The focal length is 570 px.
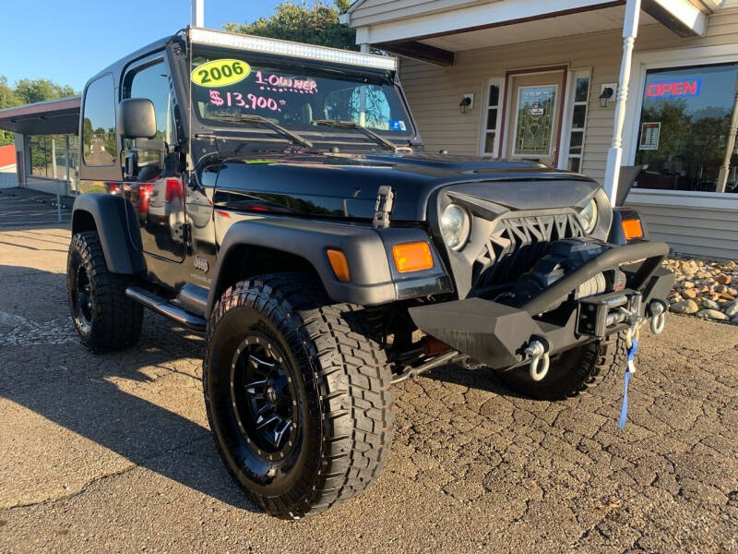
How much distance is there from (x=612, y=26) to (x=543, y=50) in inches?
46.1

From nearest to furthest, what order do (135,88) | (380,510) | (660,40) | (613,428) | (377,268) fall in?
(377,268) < (380,510) < (613,428) < (135,88) < (660,40)

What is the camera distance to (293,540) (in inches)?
83.5

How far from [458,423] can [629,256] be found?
1.42 meters

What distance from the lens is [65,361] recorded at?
396cm

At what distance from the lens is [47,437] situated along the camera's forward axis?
2.86 metres

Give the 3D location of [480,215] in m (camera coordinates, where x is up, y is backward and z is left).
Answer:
(0.24, -2.22, -0.44)

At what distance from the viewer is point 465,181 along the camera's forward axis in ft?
7.29

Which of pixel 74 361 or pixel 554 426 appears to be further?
pixel 74 361

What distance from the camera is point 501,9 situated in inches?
298

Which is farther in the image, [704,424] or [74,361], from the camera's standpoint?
[74,361]

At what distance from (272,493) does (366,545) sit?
0.41m

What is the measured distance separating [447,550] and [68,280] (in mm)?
3579

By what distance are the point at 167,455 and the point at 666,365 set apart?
347 cm

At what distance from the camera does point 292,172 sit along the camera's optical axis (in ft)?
8.24

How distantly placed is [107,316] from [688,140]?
7.74 metres

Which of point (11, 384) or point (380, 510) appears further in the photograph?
point (11, 384)

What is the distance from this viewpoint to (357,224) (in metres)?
2.21

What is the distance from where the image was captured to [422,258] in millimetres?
2045

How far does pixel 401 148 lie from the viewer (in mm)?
3627

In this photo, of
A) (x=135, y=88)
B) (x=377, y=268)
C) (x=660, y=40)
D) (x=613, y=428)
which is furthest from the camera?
(x=660, y=40)

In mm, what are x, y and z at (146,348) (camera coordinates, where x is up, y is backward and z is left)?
(-541, -4285, 1685)

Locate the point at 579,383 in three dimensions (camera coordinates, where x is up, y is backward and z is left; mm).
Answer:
(-594, -3158, -1175)
